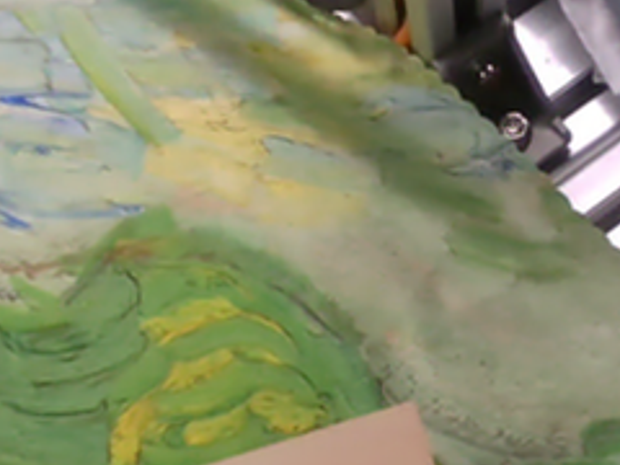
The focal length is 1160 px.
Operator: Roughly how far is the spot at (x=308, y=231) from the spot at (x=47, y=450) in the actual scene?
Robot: 100 mm
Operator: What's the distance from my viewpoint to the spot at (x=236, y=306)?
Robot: 363 mm
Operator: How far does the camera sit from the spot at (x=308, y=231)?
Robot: 370 mm
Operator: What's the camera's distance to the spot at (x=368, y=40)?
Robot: 364 mm
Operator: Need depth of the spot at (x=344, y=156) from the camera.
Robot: 375 mm
